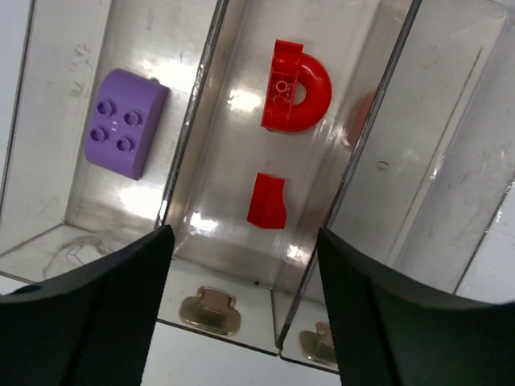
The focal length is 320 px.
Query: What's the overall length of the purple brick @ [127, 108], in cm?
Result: 5.9cm
